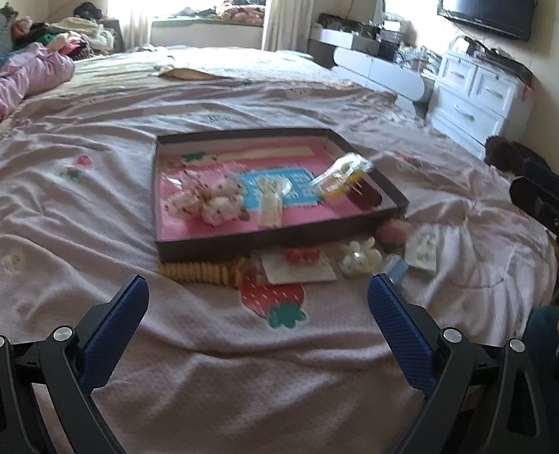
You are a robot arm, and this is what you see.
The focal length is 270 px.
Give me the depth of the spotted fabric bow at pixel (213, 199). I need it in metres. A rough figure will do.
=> about 0.29 m
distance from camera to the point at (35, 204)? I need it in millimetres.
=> about 254 mm
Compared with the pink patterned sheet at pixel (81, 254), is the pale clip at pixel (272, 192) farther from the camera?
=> yes
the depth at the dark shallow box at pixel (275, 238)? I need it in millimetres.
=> about 261 mm
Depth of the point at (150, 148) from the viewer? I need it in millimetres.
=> about 402 mm
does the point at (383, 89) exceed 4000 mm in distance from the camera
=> no
